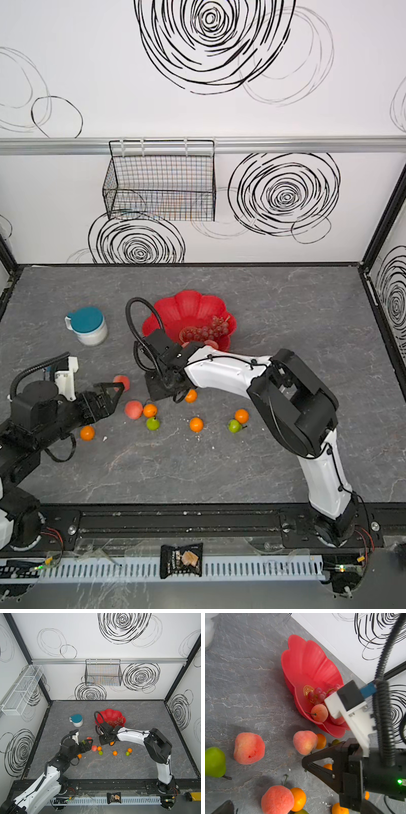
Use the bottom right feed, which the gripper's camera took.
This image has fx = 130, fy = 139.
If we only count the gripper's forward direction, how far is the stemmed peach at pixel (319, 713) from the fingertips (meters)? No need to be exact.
0.23
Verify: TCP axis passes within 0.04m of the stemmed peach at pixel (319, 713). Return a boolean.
false
